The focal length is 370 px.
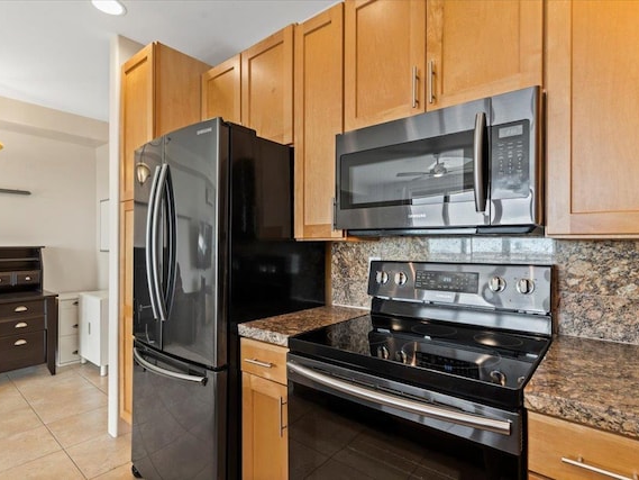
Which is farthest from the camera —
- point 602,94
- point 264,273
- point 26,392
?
point 26,392

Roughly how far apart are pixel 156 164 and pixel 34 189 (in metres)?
3.18

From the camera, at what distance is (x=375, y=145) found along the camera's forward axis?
1530 mm

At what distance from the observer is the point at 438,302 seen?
162 centimetres

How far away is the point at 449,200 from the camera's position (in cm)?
132

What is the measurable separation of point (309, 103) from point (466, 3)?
776mm

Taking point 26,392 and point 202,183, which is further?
point 26,392

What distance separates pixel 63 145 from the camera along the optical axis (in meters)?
4.27

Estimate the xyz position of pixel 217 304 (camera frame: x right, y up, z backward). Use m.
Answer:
(-0.42, -0.26, -1.54)

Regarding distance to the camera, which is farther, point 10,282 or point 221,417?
point 10,282

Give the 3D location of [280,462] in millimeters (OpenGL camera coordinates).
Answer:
(-151, -859, -1434)

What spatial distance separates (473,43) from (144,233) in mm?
1683

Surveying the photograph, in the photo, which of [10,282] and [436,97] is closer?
[436,97]

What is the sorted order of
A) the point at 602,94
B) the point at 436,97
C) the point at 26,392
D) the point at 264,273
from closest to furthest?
1. the point at 602,94
2. the point at 436,97
3. the point at 264,273
4. the point at 26,392

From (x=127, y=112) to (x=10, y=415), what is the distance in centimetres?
240

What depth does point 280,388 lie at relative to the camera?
1439 mm

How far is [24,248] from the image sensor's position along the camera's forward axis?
384 cm

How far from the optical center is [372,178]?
5.07 ft

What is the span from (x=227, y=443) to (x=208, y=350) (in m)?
0.39

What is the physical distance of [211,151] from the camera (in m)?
1.57

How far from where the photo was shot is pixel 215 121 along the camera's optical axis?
1.57m

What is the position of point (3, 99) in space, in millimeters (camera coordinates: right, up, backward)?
(-2940, 1309, -3549)

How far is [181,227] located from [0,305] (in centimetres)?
289
